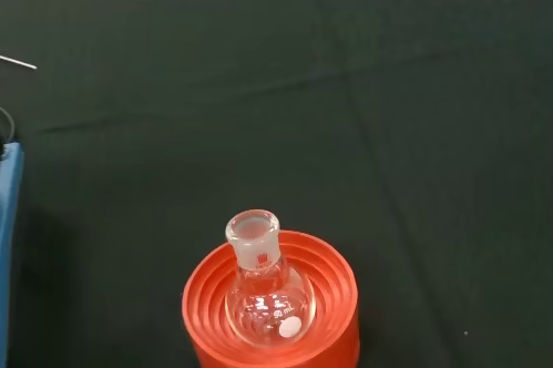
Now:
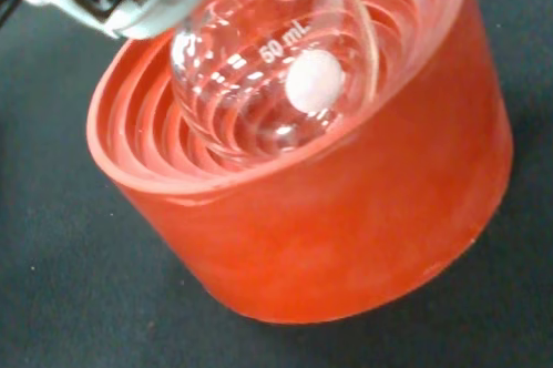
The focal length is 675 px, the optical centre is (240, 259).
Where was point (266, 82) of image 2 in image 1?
[268, 319]
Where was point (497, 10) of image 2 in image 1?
[368, 275]
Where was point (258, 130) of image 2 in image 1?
[260, 335]
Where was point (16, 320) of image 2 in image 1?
out of view
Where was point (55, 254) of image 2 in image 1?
[121, 341]
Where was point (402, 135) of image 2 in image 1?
[319, 363]
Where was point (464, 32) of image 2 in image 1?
[348, 325]
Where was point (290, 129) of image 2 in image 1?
[274, 340]
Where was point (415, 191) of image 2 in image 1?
out of view
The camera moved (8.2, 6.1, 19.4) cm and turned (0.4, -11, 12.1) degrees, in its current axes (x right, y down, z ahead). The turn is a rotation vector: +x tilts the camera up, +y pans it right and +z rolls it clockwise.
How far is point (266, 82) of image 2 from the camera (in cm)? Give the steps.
In image 1: (268, 319)
Lens distortion: small
Without the rotation = (268, 319) rotated by (-0.4, 11, -12.1) degrees = (413, 304)
Shift in y = 304 - 82 = 222 px
Pixels from centre = 304 - 259 = 45 px
Depth = (focal length · move down - pixels from centre · move ahead) / shift = (675 · 6.1 - 45 · 19.4) / 222 = (4117.5 - 873) / 222 = 3244.5 / 222 = 14.6 cm
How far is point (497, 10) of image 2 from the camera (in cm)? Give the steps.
In image 1: (368, 275)
Lens distortion: small
Without the rotation = (368, 275) rotated by (-0.4, 11, -12.1) degrees = (509, 238)
Shift in y = 238 - 10 = 228 px
Pixels from centre = 238 - 259 = -21 px
Depth = (focal length · move down - pixels from centre · move ahead) / shift = (675 · 6.1 - (-21) · 19.4) / 228 = (4117.5 - (-407.4)) / 228 = 4524.9 / 228 = 19.8 cm
